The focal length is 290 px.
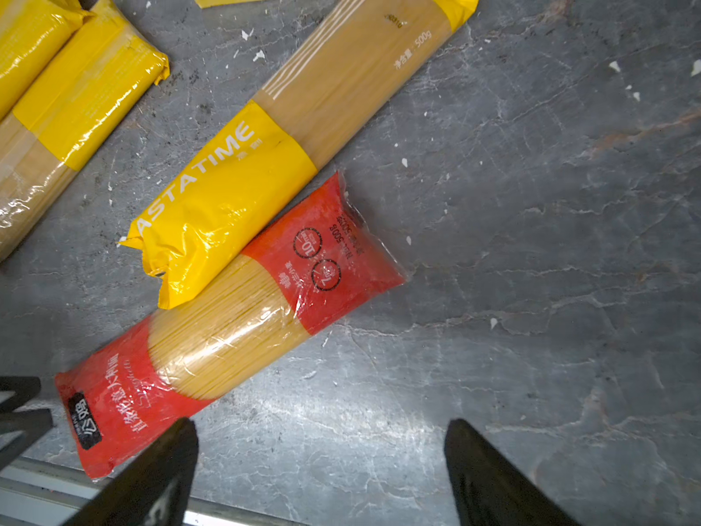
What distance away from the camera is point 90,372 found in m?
0.221

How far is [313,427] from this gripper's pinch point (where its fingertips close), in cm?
14.8

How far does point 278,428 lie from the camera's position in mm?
226

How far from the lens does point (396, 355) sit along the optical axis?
222 millimetres

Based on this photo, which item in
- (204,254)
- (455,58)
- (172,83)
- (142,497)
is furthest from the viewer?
(172,83)

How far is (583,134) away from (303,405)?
0.274 meters

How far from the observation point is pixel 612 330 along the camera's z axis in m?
0.210

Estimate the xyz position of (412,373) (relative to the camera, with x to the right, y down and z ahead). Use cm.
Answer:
(4.4, 7.6, 22.0)

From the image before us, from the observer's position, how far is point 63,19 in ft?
0.748

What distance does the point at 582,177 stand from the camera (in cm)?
21.9

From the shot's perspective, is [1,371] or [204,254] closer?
[204,254]

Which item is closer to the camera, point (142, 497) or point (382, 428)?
point (142, 497)

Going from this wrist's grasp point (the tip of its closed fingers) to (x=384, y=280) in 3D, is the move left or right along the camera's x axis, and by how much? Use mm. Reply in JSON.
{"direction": "right", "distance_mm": 32}

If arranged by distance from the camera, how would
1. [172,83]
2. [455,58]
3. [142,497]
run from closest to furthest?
1. [142,497]
2. [455,58]
3. [172,83]

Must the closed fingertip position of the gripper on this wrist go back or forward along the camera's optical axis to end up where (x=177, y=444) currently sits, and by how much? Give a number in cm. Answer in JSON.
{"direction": "back", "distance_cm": 1.8}

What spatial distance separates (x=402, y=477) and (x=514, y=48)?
305mm

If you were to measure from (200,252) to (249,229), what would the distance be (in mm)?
40

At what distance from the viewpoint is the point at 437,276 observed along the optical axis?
0.733ft

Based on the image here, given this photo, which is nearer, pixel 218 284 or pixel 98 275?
pixel 218 284

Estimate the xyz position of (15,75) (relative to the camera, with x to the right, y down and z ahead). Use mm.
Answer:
(-289, -152, 227)

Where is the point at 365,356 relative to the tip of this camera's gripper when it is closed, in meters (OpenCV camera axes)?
(0.020, 0.016, 0.130)

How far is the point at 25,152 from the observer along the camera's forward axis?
0.236 metres

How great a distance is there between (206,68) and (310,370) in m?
0.265

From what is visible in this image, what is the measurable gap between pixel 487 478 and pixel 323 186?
7.26 inches

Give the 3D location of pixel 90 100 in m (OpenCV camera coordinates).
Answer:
(-0.230, -0.135, 0.239)

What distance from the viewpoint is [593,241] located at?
0.707 ft

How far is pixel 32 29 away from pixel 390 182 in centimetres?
32.2
